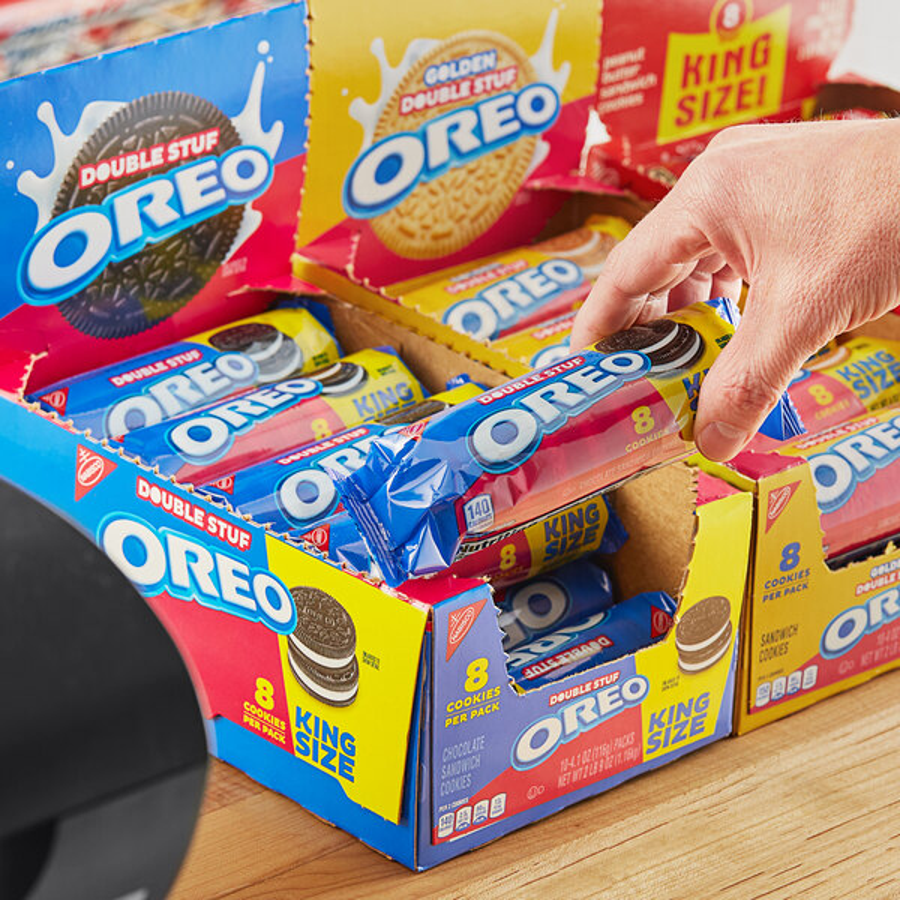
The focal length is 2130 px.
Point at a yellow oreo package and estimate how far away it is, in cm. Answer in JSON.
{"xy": [515, 282], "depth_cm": 104.0}
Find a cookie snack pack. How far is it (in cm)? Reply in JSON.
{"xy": [542, 440], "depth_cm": 75.0}
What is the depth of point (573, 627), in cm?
84.2
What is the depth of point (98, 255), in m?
0.898
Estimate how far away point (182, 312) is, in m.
0.959
